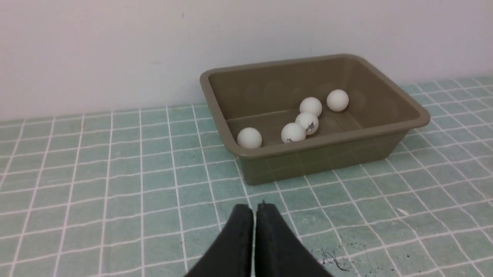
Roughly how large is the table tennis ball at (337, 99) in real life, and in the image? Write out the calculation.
True size ≈ 3.9 cm
Edge pixels: (329, 108), (345, 92)
Size in pixels = √((345 − 329)² + (108 − 92)²) = 23 px
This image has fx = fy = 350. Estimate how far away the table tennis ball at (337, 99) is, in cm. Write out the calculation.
Depth = focal length × true size ÷ size in pixels = 350 × 3.9 ÷ 23 = 59.3 cm
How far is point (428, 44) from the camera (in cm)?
70.2
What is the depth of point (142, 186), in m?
0.493
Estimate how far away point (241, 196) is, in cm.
48.6
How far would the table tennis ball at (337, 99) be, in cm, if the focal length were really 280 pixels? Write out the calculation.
Depth = focal length × true size ÷ size in pixels = 280 × 3.9 ÷ 23 = 47.5 cm
